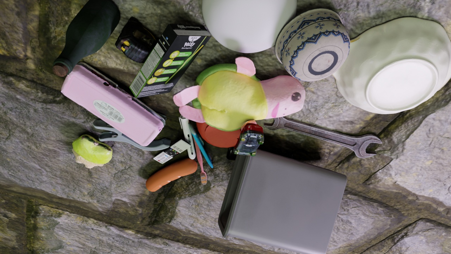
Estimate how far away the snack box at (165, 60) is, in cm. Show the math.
Opposite edges: (193, 25), (139, 97)
Actual size: about 15.4 cm
Apparent size = sqrt((193 - 139)^2 + (97 - 25)^2) = 90 px
Focal length: about 320 px
Distance from the camera = focal length * actual size / apparent size = 320 * 15.4 / 90 = 54.8 cm
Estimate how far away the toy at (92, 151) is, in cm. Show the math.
Opposite edges: (72, 150), (112, 150)
Actual size: about 9.5 cm
Apparent size = 112 - 72 = 40 px
Distance from the camera = focal length * actual size / apparent size = 320 * 9.5 / 40 = 76.0 cm
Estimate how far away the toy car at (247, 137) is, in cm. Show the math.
Opposite edges: (249, 123), (249, 155)
Actual size: about 5.9 cm
Apparent size = 155 - 123 = 32 px
Distance from the camera = focal length * actual size / apparent size = 320 * 5.9 / 32 = 59.0 cm
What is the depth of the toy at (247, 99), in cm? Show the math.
Opposite edges: (181, 115), (297, 79)
Actual size: about 22.1 cm
Apparent size = sqrt((297 - 181)^2 + (115 - 79)^2) = 121 px
Distance from the camera = focal length * actual size / apparent size = 320 * 22.1 / 121 = 58.4 cm
